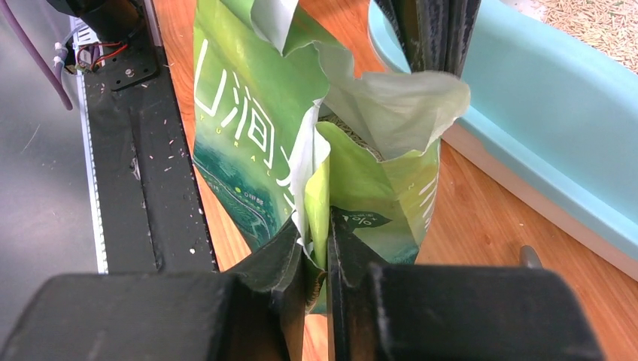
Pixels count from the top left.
Prompt: Before grasping, the arm should get the litter box at column 545, row 131 into the image centre. Should the camera yaw right or left?
Response: right

Prompt: Would the NumPy slice img[:, :img.shape[1] // 2] include the part of the litter box at column 545, row 131?
Response: no

